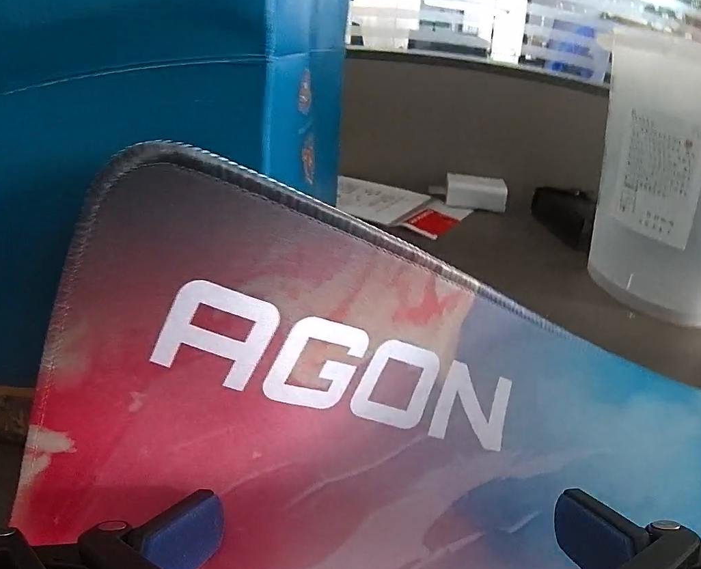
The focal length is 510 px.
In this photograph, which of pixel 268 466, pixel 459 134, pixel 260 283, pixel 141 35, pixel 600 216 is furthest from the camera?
pixel 459 134

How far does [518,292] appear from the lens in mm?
316

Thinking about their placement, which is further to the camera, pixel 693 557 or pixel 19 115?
pixel 19 115

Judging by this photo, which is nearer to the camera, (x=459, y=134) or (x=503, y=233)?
(x=503, y=233)

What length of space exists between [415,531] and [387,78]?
416 mm

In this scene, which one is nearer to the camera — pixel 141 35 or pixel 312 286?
pixel 141 35

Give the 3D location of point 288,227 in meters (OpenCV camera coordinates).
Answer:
(-0.016, -0.015, 0.131)

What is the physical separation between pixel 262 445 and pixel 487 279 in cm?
21.8

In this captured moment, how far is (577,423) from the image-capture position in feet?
0.62

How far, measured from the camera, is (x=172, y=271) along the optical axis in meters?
0.13

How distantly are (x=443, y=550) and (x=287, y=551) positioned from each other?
50mm

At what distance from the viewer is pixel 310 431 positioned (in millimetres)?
163

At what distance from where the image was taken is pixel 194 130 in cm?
11.9

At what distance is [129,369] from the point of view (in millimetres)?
134

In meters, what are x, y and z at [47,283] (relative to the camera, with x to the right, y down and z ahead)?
(-0.093, -0.004, 0.137)

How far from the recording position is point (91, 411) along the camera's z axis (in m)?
0.14

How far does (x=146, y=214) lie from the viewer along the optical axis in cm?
11.7

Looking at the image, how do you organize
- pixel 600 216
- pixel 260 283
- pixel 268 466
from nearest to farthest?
pixel 260 283, pixel 268 466, pixel 600 216

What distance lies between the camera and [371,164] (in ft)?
1.65

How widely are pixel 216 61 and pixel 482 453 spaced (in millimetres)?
157

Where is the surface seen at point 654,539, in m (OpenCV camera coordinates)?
(0.061, 0.049, 0.079)

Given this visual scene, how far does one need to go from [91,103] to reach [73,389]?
0.08 m

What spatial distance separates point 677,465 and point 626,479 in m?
0.03
